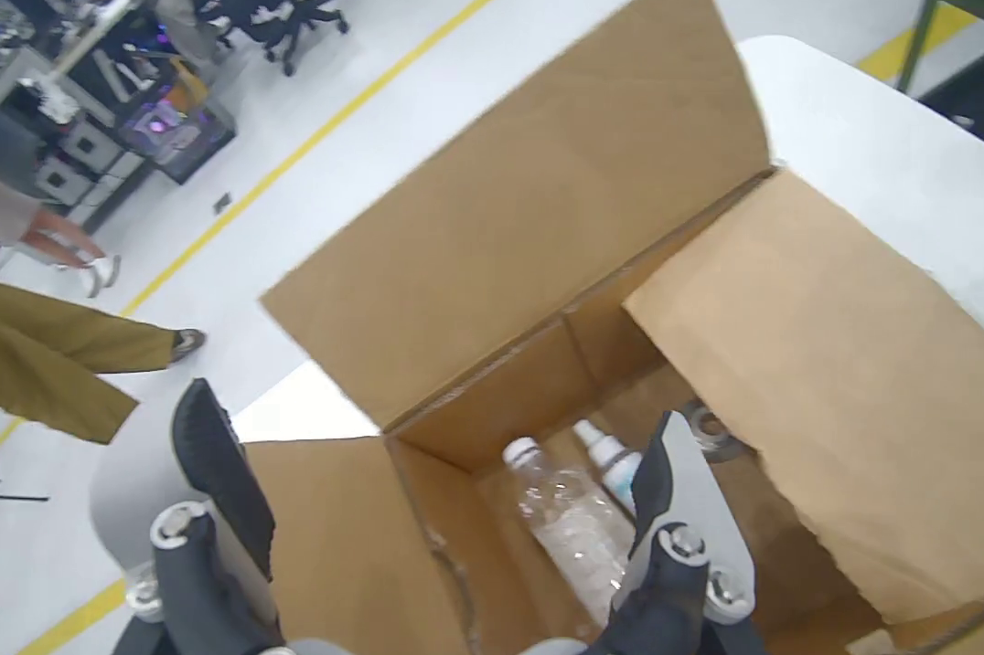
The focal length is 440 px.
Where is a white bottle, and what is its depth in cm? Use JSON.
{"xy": [569, 513], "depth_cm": 35.3}
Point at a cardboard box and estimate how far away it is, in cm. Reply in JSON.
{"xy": [609, 226], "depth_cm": 26.5}
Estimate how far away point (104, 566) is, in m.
1.64
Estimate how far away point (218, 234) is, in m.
2.10
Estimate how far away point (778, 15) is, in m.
1.18
